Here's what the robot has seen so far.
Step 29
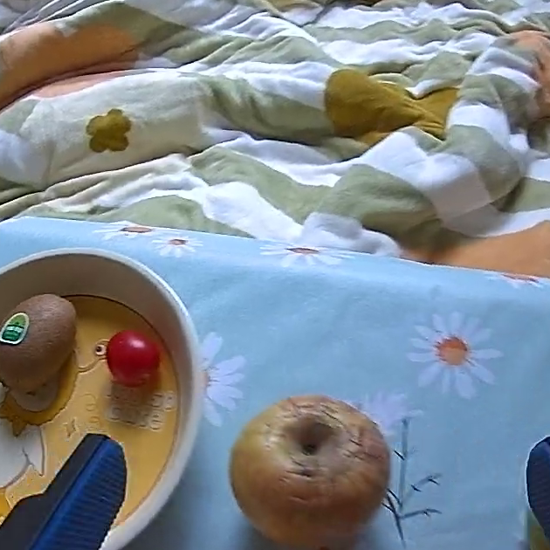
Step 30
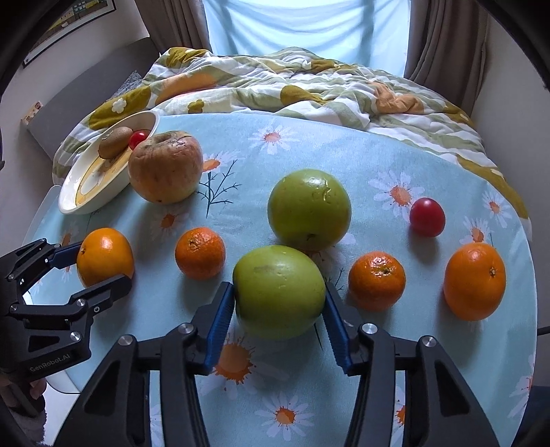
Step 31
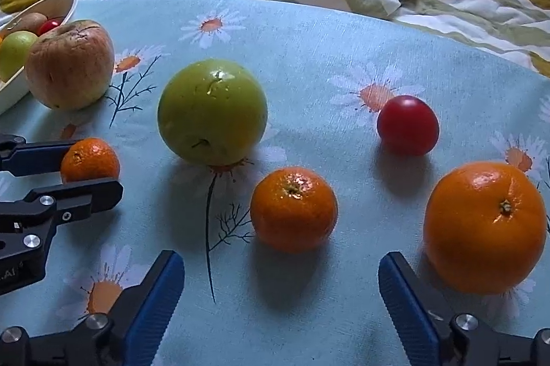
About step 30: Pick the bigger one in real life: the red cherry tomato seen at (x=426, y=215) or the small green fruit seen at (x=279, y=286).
The small green fruit
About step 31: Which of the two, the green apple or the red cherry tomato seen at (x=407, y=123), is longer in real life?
The green apple
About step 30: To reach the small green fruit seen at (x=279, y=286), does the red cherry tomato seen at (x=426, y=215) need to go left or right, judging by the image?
Left
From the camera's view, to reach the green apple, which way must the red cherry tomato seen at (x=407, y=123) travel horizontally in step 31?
Left
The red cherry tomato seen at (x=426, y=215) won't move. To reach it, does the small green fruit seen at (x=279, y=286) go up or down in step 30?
Up
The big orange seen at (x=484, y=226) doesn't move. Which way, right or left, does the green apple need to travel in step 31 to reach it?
Right
